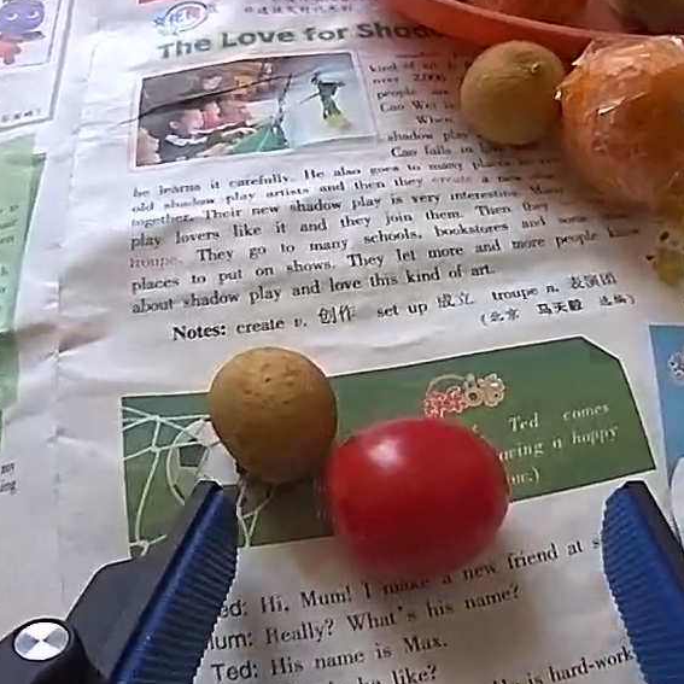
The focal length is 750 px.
1. After a horizontal mirror of the image, is the red tomato near <419, 495> found to the right or left of the orange fruit near <647, 118>?
Right.
2. Which one, the orange fruit near <647, 118> or the red tomato near <419, 495>, is not the leftmost of the two?
The orange fruit.
